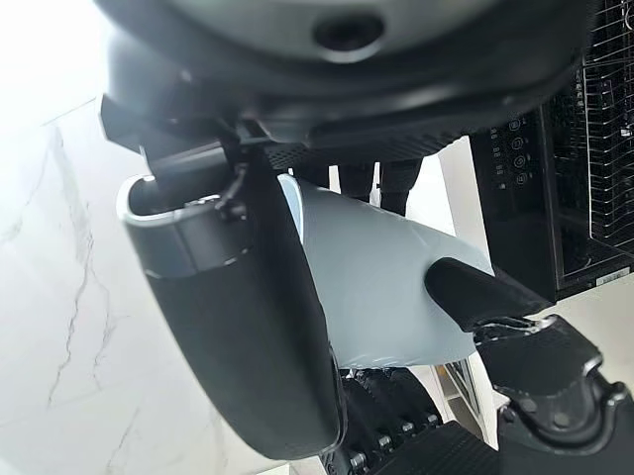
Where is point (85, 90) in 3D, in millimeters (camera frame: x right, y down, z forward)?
(-534, -361, 689)

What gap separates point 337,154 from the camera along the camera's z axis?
8.1cm

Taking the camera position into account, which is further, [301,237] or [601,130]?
[601,130]

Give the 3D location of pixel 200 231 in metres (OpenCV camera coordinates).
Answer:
(-0.021, -0.003, 0.054)

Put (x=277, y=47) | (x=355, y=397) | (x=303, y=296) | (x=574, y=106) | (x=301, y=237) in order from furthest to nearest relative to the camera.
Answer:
(x=574, y=106)
(x=355, y=397)
(x=301, y=237)
(x=303, y=296)
(x=277, y=47)

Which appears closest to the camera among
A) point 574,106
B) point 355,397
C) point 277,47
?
point 277,47

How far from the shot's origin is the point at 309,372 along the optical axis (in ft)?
0.233

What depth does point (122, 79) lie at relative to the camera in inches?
1.87

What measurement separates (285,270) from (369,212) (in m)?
0.067

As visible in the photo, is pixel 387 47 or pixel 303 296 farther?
pixel 303 296

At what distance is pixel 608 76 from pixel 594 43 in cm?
4.6

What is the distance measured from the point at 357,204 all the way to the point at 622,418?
105 millimetres

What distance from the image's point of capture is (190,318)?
60 millimetres

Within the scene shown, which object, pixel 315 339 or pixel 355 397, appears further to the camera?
pixel 355 397

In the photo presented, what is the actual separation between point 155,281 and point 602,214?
568 millimetres

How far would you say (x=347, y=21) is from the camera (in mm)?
38

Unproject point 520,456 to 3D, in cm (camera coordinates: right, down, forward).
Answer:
(7.1, 7.3, 10.2)

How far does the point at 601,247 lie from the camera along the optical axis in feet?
1.441

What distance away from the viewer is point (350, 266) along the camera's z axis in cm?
10.8

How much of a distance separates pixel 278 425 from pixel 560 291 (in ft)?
1.785

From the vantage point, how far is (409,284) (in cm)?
12.2

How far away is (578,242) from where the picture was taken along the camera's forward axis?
43.2 cm
